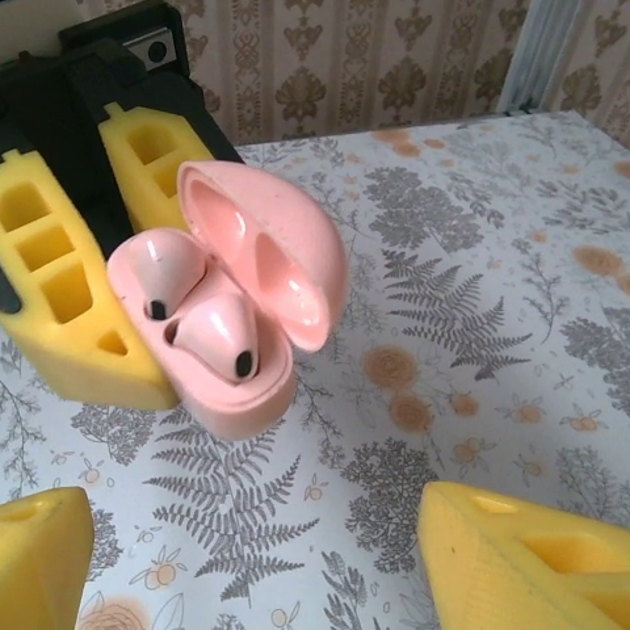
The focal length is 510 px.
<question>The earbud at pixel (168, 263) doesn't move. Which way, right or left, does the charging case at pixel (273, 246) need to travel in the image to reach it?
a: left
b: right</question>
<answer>a: left</answer>
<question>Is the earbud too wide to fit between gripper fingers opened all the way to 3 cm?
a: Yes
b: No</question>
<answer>b: No</answer>
